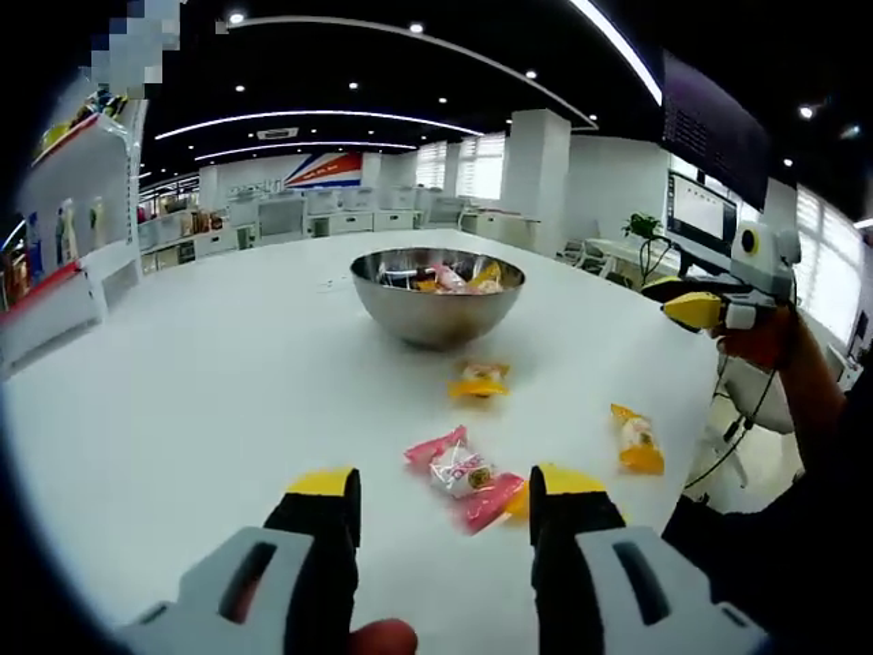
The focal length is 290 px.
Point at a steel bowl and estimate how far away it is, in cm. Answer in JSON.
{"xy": [437, 310], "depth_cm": 25.0}
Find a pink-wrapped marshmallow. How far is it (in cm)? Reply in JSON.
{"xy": [457, 475], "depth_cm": 16.5}
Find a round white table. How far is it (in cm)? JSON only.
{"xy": [205, 396], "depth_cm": 20.9}
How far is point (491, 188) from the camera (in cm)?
507.0
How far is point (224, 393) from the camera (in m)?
0.220
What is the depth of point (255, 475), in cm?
15.4
